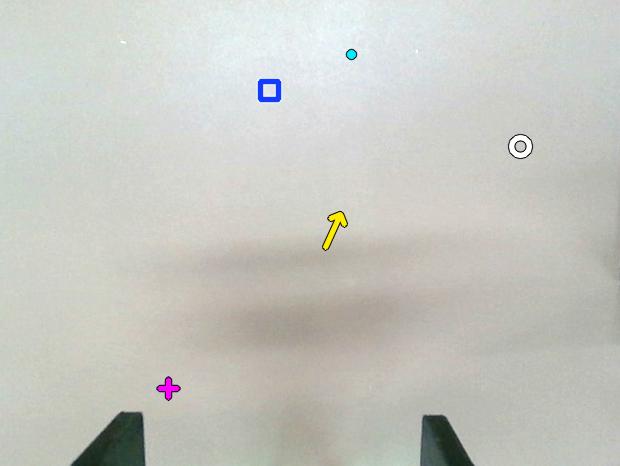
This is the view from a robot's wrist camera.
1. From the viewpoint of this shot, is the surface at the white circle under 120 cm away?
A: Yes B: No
A
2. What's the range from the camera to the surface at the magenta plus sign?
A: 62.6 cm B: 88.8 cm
A
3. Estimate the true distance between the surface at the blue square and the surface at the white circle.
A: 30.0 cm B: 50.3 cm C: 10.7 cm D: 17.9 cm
A
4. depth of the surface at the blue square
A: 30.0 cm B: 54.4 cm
B
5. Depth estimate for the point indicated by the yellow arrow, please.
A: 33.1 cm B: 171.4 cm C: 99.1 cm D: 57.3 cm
D
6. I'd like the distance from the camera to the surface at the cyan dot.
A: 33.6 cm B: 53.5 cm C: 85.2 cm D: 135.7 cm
B
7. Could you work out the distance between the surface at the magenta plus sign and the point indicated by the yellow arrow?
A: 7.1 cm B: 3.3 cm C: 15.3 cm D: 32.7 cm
D
